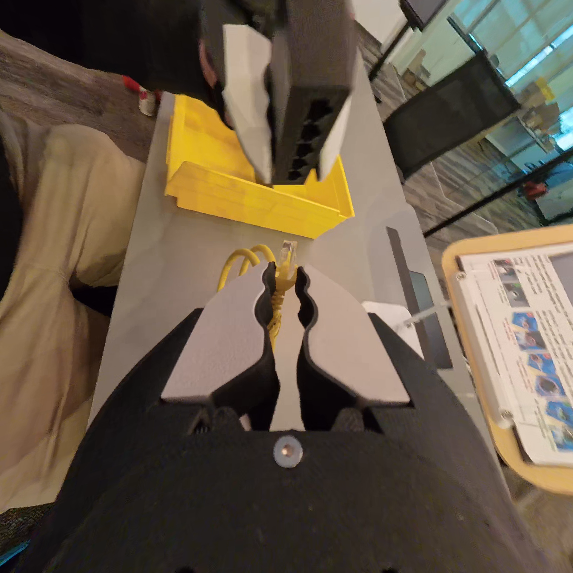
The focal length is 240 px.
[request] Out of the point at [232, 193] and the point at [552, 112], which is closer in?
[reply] The point at [232, 193].
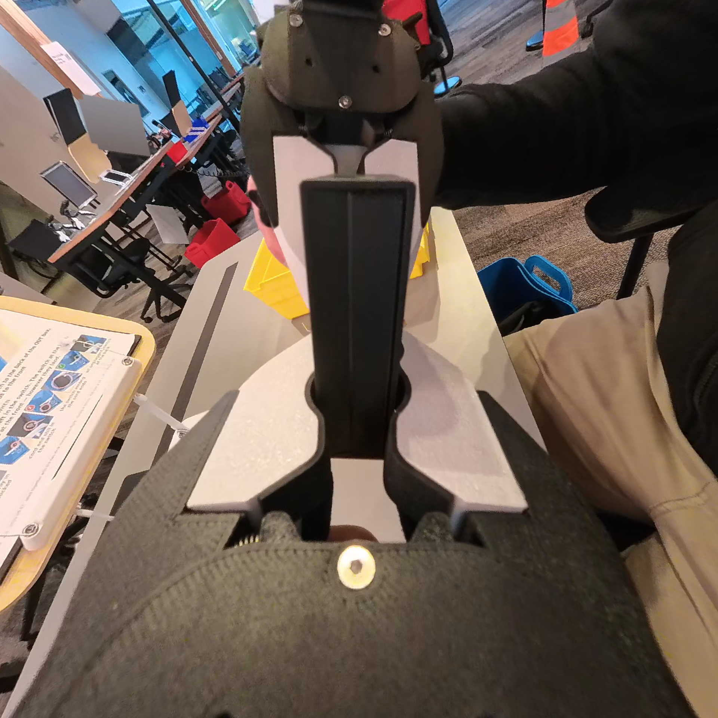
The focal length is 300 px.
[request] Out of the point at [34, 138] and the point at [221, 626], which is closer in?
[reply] The point at [221, 626].
